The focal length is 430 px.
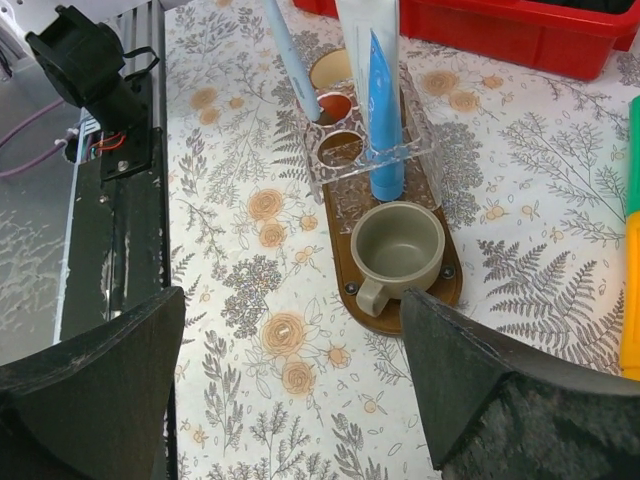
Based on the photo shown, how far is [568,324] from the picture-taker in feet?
1.115

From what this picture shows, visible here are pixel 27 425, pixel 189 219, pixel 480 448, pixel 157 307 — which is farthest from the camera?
pixel 189 219

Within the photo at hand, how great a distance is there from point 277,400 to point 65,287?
283 millimetres

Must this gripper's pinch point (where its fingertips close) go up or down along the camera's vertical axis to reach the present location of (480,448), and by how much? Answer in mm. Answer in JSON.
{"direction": "down", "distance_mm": 22}

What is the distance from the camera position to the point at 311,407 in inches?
13.73

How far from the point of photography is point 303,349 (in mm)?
374

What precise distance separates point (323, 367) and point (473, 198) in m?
0.207

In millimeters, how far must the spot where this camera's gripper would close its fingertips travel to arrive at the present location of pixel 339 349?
232

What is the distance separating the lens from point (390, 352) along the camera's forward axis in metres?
0.358

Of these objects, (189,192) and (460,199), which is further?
(189,192)

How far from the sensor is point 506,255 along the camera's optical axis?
37.7cm

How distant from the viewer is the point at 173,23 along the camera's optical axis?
0.690 metres

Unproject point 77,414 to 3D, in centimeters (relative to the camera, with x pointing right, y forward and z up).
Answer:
(-4.4, 7.5, -3.2)

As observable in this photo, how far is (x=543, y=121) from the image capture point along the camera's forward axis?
435mm

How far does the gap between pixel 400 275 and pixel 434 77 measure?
0.872 feet

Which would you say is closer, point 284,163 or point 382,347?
point 382,347

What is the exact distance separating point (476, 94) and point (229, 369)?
0.378 meters

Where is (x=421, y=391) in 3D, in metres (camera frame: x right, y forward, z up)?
(0.030, 0.128, -0.045)

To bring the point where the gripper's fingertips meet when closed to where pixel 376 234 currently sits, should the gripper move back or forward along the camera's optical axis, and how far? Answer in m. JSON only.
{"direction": "forward", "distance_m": 0.197}

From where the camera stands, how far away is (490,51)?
0.482 m

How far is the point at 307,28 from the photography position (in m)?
0.597

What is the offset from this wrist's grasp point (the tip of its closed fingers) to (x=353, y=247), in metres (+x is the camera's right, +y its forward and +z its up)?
(0.034, 0.173, 0.014)

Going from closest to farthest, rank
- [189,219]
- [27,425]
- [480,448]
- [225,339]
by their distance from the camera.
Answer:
[27,425]
[480,448]
[225,339]
[189,219]

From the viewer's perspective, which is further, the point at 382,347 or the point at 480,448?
the point at 382,347

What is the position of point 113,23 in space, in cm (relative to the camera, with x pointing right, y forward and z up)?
(-36.3, 73.6, 38.0)

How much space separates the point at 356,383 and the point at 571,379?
293 mm

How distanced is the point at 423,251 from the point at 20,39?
1.578 ft
